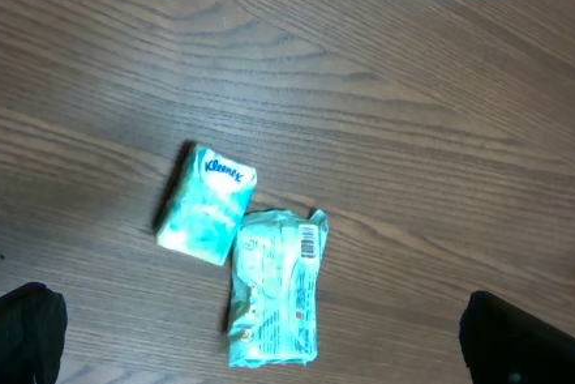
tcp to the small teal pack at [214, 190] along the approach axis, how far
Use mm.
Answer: Something like 186 mm.
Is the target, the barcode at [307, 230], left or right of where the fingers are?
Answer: Right, that's it.
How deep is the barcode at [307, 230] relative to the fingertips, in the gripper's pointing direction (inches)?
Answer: Estimated 8 in.
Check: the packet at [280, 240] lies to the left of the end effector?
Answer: no
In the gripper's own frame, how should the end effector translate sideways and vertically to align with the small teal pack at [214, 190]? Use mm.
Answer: It's 30 mm to the left and 79 mm down.
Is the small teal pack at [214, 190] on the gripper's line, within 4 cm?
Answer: no
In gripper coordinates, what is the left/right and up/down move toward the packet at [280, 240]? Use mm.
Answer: The in-plane displacement from the gripper axis to the packet at [280, 240] amounts to 18 mm to the right and 127 mm down.
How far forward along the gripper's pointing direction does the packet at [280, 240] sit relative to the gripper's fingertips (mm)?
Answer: The packet at [280, 240]: 192 mm.
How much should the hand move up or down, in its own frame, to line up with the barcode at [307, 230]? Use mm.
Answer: The gripper's vertical error to the barcode at [307, 230], expressed in its own frame, is 125 mm down.
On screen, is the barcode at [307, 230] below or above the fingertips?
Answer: The barcode at [307, 230] appears above the fingertips in the picture.
